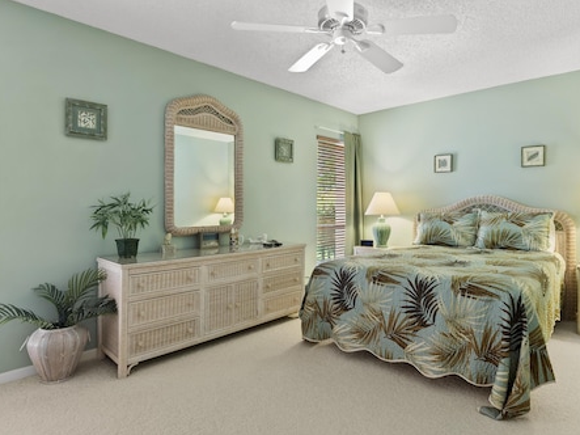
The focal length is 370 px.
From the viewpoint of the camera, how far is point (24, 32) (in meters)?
2.81

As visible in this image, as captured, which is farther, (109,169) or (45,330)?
(109,169)

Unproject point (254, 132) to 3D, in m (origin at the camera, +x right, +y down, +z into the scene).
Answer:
(-0.39, -0.98, 4.32)

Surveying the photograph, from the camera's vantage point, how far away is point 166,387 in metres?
2.65

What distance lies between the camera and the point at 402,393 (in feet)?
7.95

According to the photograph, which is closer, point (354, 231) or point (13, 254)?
point (13, 254)

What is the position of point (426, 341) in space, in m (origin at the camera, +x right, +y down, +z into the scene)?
(0.95, 0.85, 2.54)

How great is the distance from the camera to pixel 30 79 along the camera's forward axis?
9.34 ft

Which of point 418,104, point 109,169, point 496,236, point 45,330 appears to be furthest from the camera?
point 418,104

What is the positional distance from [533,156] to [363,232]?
2537mm

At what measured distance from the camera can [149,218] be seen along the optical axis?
350 cm

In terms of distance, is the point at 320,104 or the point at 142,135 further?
the point at 320,104

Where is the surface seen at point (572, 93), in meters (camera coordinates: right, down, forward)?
(3.10, -1.35, 3.79)

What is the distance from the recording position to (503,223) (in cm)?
385

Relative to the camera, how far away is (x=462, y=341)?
238cm

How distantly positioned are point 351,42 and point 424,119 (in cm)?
291

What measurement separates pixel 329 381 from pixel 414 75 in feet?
10.5

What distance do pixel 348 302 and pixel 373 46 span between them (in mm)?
1938

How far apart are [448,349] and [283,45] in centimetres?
281

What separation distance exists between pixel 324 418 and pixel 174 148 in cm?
265

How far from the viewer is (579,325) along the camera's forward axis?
3.33 metres

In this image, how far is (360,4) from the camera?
8.23ft

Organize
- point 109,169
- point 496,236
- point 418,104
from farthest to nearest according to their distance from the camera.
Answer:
point 418,104, point 496,236, point 109,169
